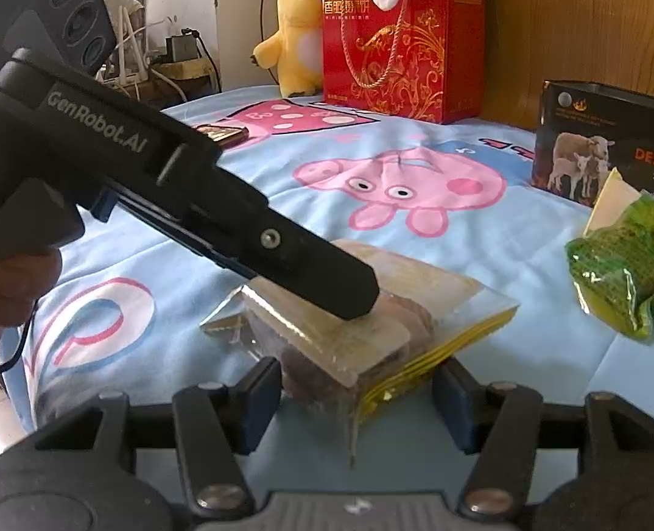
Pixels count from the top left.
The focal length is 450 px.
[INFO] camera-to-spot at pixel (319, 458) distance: 135 millimetres
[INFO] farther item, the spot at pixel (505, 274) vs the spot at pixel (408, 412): The spot at pixel (505, 274)
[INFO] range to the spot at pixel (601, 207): 227 millimetres
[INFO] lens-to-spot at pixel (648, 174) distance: 243 millimetres
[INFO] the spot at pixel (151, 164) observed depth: 99 millimetres
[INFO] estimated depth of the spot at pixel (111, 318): 207 millimetres
